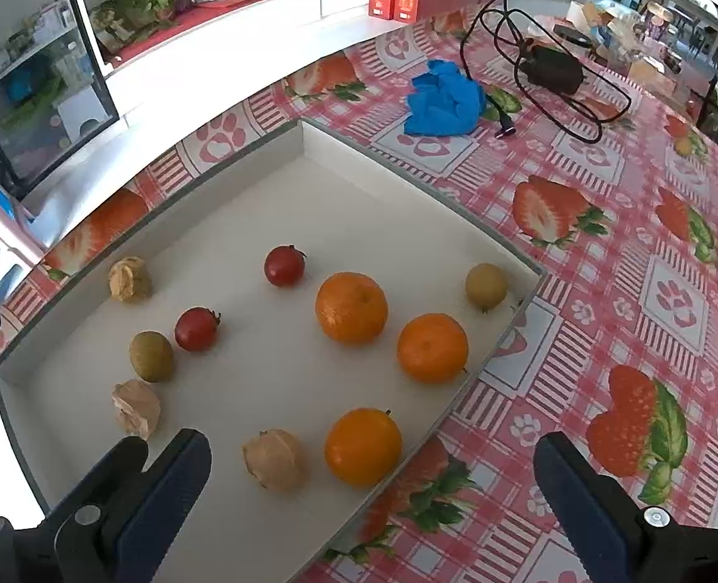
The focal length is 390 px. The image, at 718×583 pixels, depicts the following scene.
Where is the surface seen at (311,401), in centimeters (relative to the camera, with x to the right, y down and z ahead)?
(-2.5, 5.7, 19.4)

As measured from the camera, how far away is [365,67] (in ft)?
1.18

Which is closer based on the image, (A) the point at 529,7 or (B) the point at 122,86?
(B) the point at 122,86

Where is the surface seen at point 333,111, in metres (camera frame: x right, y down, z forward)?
(-0.024, -0.167, 0.332)

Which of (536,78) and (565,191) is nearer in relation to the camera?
(565,191)

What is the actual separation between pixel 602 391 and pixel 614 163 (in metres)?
0.25

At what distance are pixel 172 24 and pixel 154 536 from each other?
172.6 centimetres

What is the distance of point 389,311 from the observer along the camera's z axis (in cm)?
22.3

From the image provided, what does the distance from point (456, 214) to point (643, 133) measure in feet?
1.21

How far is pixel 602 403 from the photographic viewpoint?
0.644 feet

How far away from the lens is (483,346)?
0.699ft

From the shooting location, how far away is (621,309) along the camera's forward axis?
0.23 m

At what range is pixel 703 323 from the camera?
0.23 meters

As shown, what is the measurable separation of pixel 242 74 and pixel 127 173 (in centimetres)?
65.8

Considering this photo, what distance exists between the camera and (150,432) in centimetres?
16.4

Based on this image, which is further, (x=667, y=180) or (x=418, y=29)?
(x=418, y=29)

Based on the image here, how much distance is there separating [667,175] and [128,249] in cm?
51.9

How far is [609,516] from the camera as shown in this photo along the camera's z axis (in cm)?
5.8

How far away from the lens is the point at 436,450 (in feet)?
0.61

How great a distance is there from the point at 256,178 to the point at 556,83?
371 mm

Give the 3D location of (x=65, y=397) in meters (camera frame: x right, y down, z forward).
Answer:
(-0.185, 0.062, 0.186)

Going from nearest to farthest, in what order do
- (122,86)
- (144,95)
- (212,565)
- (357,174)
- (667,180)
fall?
(212,565)
(357,174)
(667,180)
(122,86)
(144,95)

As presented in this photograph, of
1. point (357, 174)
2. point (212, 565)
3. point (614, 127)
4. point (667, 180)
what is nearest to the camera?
point (212, 565)
